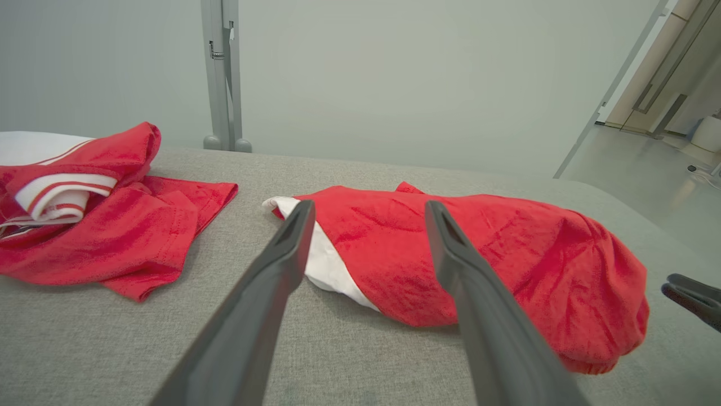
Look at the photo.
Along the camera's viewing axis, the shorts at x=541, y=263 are 18 centimetres out.
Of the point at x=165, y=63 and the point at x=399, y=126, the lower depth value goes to the point at x=165, y=63.
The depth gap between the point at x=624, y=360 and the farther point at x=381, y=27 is 34 centimetres.
